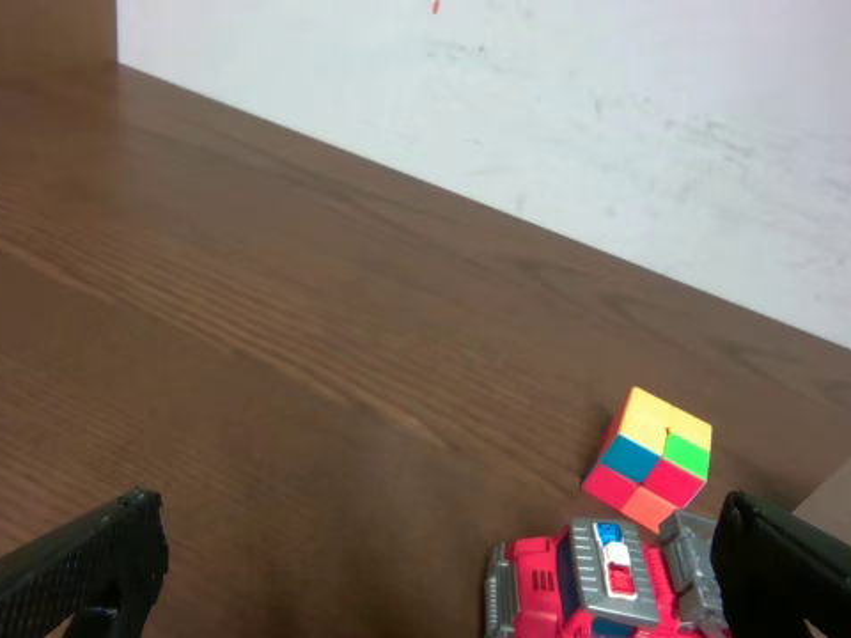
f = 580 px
### how much do we shift the wrist sideways to center the fingers on the toy truck
0.055 m to the right

### Still short of the toy truck after the jaws advance 0.04 m straight ahead? True or false?
true

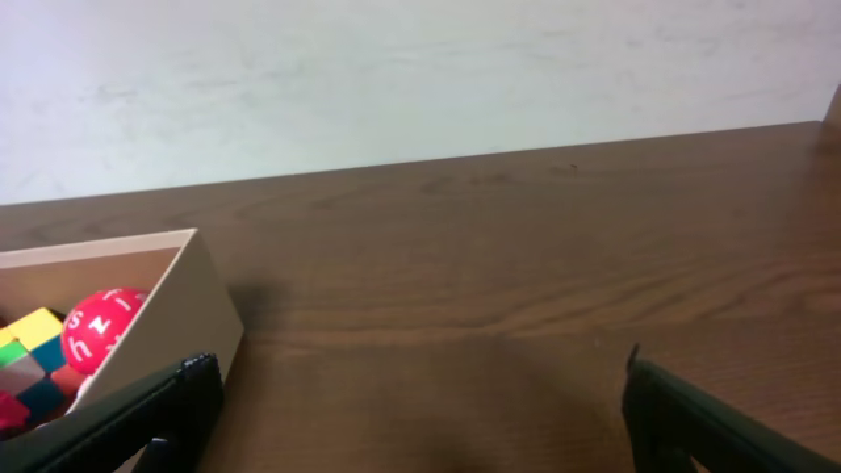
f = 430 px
### how much do we shift the wrist sideways to center the fingers on the cube at x=33, y=329
0.281 m to the left

### Still short of the red ball after the jaws advance 0.06 m straight ahead? True or false?
true

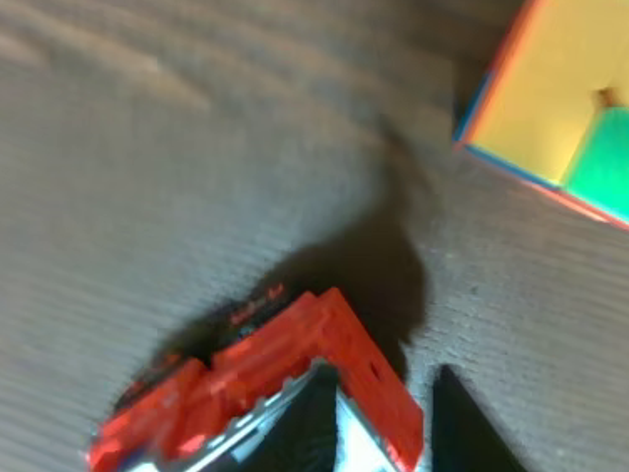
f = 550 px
### how much do we shift the wrist sideways to center the fingers on the cube
0.057 m to the right

### Still short of the cube after the jaws advance 0.043 m straight ahead? True or false?
true

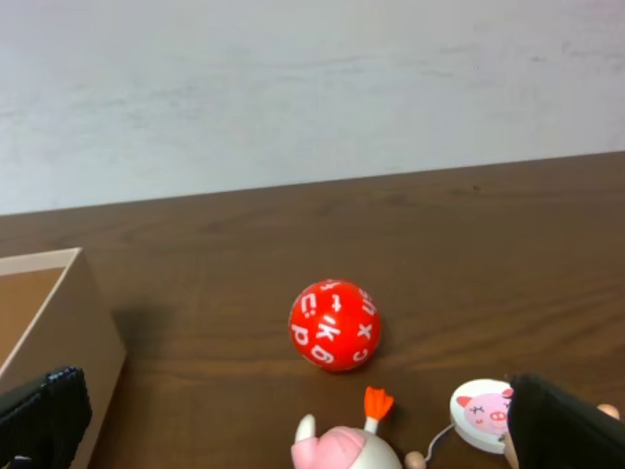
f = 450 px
### how much do we shift the wrist sideways to center the fingers on the red ball
0.025 m to the right

### Still short of the red ball after the jaws advance 0.12 m straight ahead? True or false?
true

